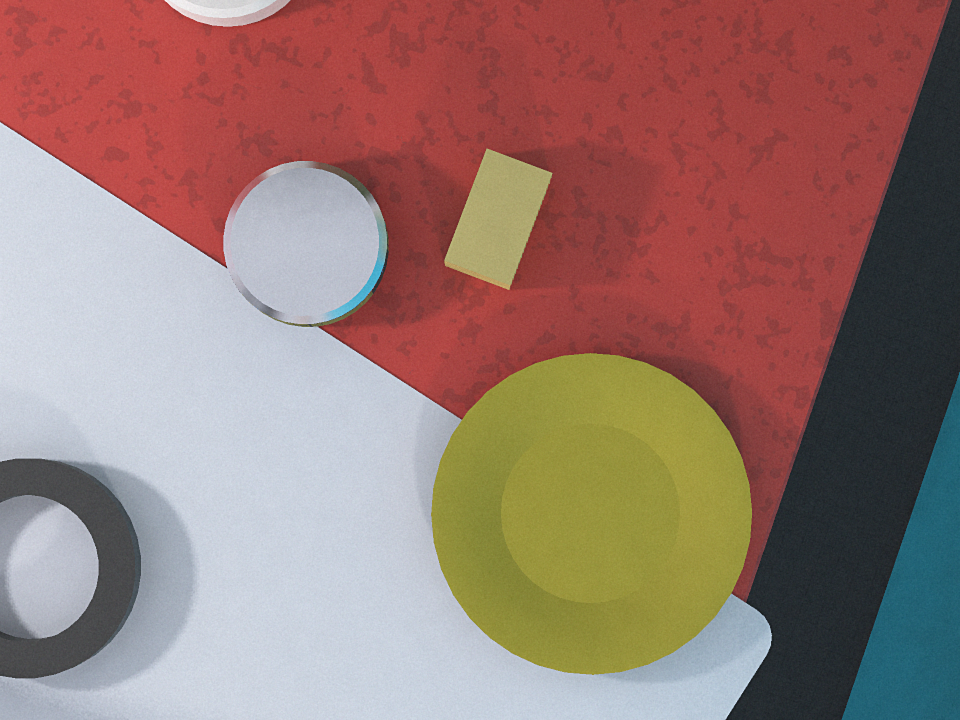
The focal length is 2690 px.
Question: What's the depth to the can at (306, 243)? A rough figure will do.
Answer: About 1.4 m

Question: Compute the depth of the block at (497, 219) in camera coordinates. A rough figure will do.
Answer: About 1.4 m

Question: the camera and the plate at (591, 514) less than 3.5 m apart?
Answer: Yes

Question: Find out if point (643, 597) is farther than 2.1 m from the camera
Answer: No

Question: Compute the depth of point (257, 110) in camera coordinates. A rough figure will do.
Answer: About 1.4 m

Question: camera to point (58, 96) distance pls
A rough figure will do.
Answer: About 1.4 m

Question: Who is nearer to the camera, point (756, 588) or point (552, 601)?
Answer: Point (552, 601)

Question: What's the spatial distance between the can at (306, 243) and the plate at (591, 514)? A rough figure will do.
Answer: About 0.2 m

